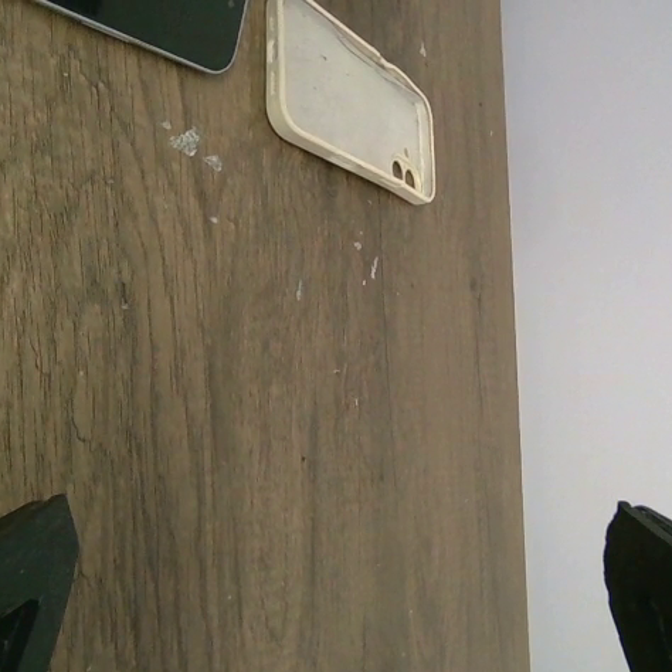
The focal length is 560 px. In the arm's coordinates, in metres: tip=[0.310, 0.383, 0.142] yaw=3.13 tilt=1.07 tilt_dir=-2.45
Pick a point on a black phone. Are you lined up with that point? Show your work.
Black phone: pixel (193, 31)
Where the gripper would land if lowered vertically: (16, 491)
Gap right in the picture ≈ 0.042 m
Gap up in the picture ≈ 0.176 m
Picture right, in the arm's axes = (cos(yaw), sin(yaw)) = (cos(3.13), sin(3.13)) = (-1.000, 0.012)
Picture up, in the arm's axes = (-sin(yaw), cos(yaw)) = (-0.012, -1.000)
Move = gap right * picture right + gap up * picture up = 0.042 * (-1.000, 0.012) + 0.176 * (-0.012, -1.000) = (-0.044, -0.175) m
Goal = tip + move = (0.310, 0.383) + (-0.044, -0.175) = (0.266, 0.208) m
Distance to move = sqrt((-0.044)^2 + (-0.175)^2) = 0.180 m
Lined up (within 0.02 m)? 0.180 >= 0.02, so no
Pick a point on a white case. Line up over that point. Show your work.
White case: pixel (345, 105)
Where the gripper would land if lowered vertically: (16, 491)
Gap right in the picture ≈ 0.148 m
Gap up in the picture ≈ 0.200 m
Picture right, in the arm's axes = (cos(yaw), sin(yaw)) = (cos(3.13), sin(3.13)) = (-1.000, 0.012)
Picture up, in the arm's axes = (-sin(yaw), cos(yaw)) = (-0.012, -1.000)
Move = gap right * picture right + gap up * picture up = 0.148 * (-1.000, 0.012) + 0.200 * (-0.012, -1.000) = (-0.150, -0.198) m
Goal = tip + move = (0.310, 0.383) + (-0.150, -0.198) = (0.160, 0.185) m
Distance to move = sqrt((-0.150)^2 + (-0.198)^2) = 0.248 m
Lined up before moving (within 0.02 m)? 0.248 >= 0.02, so no
